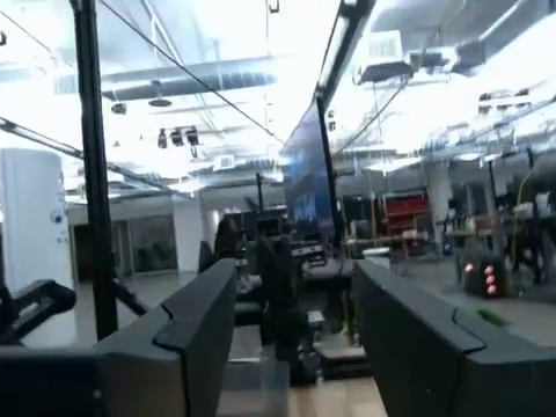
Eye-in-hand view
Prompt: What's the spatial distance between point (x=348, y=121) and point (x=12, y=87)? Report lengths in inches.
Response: roughly 157.8 in

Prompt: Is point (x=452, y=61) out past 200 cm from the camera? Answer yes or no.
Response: yes

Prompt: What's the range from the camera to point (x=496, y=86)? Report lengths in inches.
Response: Approximately 198.5 in.

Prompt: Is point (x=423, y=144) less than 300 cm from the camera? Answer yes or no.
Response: no

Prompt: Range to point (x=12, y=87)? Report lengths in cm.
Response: 392.4 cm or so.

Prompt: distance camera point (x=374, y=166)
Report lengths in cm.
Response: That's 529.6 cm.

